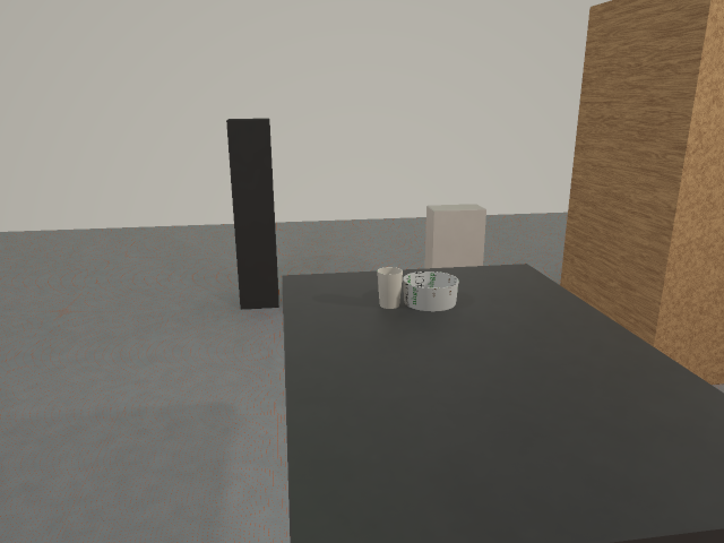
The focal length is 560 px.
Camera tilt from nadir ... 73°
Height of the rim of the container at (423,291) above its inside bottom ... 44 mm
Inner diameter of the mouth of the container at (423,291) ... 105 mm
